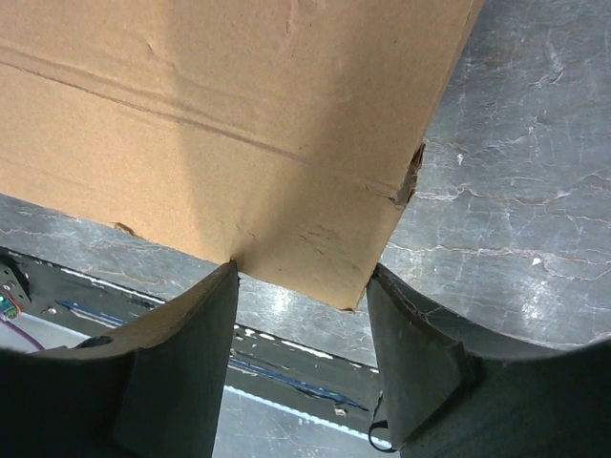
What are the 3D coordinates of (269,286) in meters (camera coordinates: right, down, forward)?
(-0.029, 0.045, 0.299)

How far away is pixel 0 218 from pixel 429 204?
0.401m

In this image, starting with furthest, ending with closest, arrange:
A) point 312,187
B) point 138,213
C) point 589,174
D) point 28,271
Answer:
1. point 28,271
2. point 589,174
3. point 138,213
4. point 312,187

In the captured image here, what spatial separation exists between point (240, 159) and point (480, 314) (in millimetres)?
206

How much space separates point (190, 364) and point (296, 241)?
0.185ft

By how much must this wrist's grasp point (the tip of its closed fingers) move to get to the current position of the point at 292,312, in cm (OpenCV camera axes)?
(-0.9, 5.1, 16.0)

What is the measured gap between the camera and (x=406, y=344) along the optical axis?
0.093 meters

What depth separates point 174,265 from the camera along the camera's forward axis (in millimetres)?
322

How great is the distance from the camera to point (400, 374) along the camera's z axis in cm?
9.8

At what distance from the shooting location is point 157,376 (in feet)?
0.225

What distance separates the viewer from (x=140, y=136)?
12.4 centimetres

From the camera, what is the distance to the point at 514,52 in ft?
0.515

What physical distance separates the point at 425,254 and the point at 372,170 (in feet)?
0.464

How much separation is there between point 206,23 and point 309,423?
414 mm

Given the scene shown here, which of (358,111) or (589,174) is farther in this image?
(589,174)

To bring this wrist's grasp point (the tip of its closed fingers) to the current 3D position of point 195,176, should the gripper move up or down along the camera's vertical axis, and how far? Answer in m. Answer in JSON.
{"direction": "up", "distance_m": 0.035}

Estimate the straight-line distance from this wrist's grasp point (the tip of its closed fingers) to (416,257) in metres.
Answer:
0.114

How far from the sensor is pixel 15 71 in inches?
4.88

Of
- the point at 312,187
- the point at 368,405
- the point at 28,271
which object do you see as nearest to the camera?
the point at 312,187

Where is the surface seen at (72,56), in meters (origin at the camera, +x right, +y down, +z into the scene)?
(-0.073, -0.055, 0.116)

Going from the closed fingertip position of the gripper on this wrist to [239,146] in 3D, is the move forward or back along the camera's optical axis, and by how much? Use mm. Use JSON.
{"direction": "back", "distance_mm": 34}

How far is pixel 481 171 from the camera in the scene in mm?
192

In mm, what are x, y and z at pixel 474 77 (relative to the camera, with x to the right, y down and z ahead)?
(76, -69, 167)

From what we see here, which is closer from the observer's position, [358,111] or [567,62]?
[358,111]

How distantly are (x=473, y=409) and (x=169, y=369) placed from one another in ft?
0.184

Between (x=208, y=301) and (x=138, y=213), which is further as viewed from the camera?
(x=138, y=213)

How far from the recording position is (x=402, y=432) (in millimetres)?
97
